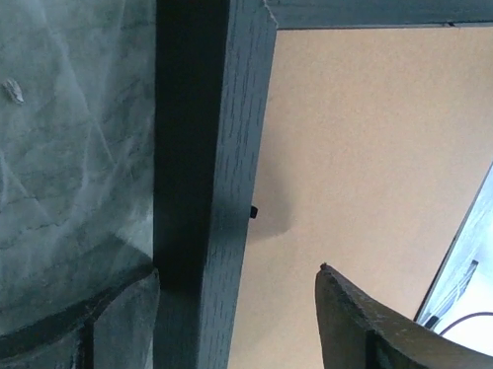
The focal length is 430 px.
[request] Still short of the board at (386, 129) after the jaws advance 1.4 in straight ahead? (yes/no)
[reply] yes
[request] Would a move to the left bring the gripper in line with the board at (386, 129)? (yes/no)
[reply] no
